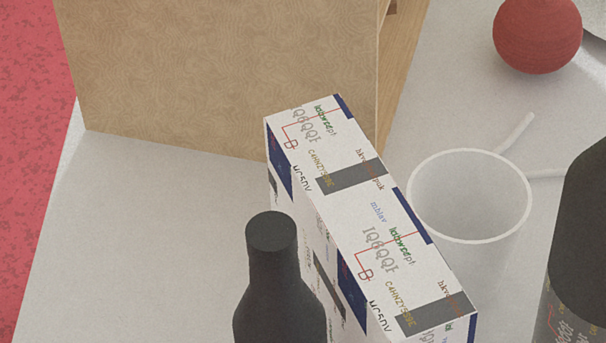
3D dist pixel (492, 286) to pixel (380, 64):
11 in
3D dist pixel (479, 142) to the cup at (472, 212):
5 in
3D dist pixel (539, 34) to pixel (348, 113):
10 in
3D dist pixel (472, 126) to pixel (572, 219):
15 in
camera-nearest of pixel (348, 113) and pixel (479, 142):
Pixel (348, 113)
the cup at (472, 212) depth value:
36 in
